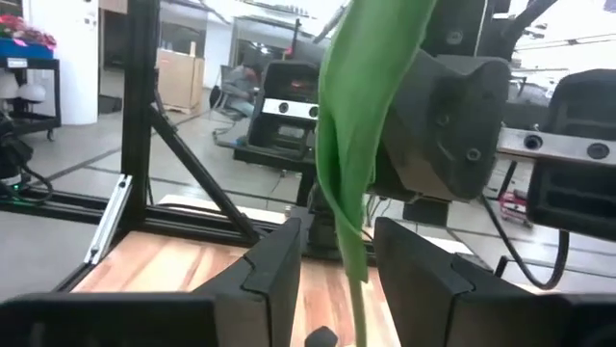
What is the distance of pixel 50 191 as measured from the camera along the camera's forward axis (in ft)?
1.957

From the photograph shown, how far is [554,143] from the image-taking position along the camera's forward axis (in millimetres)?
135

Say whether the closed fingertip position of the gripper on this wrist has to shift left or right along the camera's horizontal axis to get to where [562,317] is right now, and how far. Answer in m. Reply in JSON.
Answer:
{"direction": "right", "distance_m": 0.020}

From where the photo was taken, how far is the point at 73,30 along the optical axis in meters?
3.274

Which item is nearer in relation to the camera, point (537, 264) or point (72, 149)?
point (537, 264)

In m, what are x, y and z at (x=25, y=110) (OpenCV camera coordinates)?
(-2.863, -0.650, 3.114)

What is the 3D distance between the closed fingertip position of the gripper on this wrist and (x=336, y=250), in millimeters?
527

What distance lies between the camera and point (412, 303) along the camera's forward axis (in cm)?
7.7

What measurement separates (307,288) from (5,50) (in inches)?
137.12

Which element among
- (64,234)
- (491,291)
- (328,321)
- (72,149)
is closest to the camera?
(491,291)

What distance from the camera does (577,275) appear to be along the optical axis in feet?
8.914

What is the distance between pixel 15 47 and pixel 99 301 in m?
3.783

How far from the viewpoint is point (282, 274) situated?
2.75 inches

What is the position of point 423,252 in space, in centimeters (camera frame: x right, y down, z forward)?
(2.9, 1.9, 7.8)

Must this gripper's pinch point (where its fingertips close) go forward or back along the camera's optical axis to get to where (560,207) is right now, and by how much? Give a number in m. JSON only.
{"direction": "forward", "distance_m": 0.029}

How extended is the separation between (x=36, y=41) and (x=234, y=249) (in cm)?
351.5

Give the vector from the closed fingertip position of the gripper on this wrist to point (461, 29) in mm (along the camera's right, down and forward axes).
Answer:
(71, -96, 56)

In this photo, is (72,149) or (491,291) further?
(72,149)

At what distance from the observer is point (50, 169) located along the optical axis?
8.422ft

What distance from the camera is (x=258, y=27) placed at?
4.289 m

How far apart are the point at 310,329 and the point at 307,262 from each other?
162 millimetres

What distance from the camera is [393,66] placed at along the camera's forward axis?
0.234 feet

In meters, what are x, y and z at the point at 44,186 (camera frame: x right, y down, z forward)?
(-0.520, 0.023, 0.607)

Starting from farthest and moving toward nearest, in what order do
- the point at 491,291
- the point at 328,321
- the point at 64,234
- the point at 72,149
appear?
the point at 72,149 > the point at 64,234 > the point at 328,321 > the point at 491,291

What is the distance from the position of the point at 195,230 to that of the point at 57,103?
3734 millimetres

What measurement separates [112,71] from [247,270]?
571.6 centimetres

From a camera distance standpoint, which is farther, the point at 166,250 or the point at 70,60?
the point at 70,60
